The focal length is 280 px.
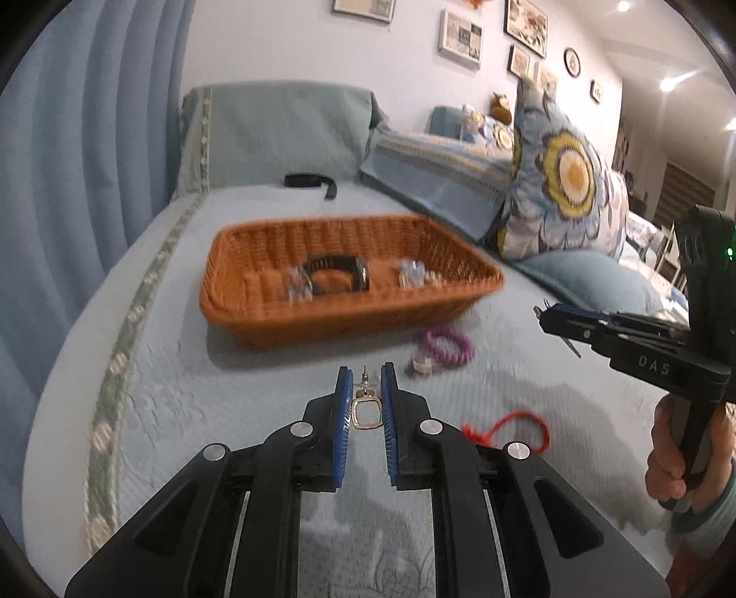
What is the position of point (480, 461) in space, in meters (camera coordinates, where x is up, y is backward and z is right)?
(-0.044, -0.067, 0.032)

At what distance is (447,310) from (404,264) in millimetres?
70

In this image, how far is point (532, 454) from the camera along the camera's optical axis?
62mm

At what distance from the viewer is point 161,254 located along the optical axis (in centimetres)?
38.8

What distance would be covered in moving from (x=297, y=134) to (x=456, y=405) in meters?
1.099

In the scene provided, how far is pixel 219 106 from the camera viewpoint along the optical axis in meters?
0.778

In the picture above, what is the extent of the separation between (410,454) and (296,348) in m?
0.189

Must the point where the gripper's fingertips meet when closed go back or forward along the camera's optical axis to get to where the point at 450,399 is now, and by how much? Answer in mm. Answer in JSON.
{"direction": "forward", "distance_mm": 86}

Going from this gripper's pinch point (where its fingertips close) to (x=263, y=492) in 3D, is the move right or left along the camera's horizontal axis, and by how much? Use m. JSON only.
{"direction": "left", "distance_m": 0.024}

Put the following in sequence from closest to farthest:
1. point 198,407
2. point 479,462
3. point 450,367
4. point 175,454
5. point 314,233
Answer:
1. point 479,462
2. point 175,454
3. point 198,407
4. point 450,367
5. point 314,233

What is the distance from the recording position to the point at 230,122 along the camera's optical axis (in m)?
0.821

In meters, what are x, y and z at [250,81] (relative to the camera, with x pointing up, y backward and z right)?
(0.898, -0.802, -0.471)

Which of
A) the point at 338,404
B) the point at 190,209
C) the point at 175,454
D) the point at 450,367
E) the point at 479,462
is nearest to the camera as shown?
the point at 479,462

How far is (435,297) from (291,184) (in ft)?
2.829

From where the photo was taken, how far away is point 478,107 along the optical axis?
4.236ft

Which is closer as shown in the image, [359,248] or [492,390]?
[492,390]

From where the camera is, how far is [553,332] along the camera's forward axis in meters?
0.168

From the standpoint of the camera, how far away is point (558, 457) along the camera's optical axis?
166 millimetres

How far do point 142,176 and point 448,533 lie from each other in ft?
2.976

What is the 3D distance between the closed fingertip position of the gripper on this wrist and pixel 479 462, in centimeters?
7.2

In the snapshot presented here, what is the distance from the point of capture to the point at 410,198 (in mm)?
795

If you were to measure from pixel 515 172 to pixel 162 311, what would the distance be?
24.02 inches

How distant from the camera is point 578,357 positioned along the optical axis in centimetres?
26.9

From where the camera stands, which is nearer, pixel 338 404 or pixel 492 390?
pixel 338 404

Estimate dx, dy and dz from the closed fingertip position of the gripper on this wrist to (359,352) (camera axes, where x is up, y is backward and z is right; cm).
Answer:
(-0.8, -12.2, -0.6)

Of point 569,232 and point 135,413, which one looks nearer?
point 135,413

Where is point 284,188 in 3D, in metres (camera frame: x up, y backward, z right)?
(0.393, -0.878, -0.282)
